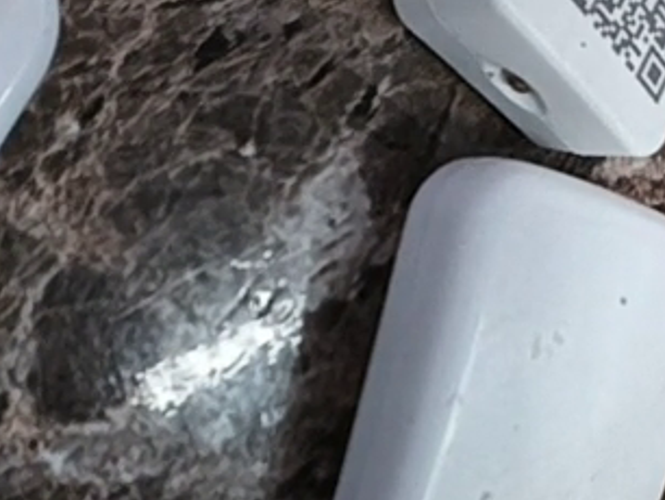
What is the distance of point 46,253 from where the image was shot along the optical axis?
7.5 centimetres

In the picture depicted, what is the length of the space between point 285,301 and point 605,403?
0.043 meters

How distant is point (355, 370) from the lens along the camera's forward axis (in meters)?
0.095

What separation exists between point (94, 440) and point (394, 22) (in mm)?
62

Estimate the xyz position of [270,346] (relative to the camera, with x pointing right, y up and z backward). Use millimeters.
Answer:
(-7, -12, -89)

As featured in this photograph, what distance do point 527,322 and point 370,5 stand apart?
4.2 cm

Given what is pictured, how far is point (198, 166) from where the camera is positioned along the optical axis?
0.082m

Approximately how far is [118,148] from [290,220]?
0.022 meters

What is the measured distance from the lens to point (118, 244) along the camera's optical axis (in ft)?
0.258

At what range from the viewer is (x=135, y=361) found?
0.267 ft

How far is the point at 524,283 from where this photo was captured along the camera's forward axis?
82 mm

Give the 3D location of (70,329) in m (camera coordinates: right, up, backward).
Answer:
(-0.028, -0.008, -0.077)

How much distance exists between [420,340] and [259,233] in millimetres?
22

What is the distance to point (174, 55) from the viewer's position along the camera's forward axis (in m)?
0.078

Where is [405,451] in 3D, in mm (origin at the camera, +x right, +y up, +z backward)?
(8, -22, -81)

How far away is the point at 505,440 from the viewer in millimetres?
85

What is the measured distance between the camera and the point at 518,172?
8.2 cm
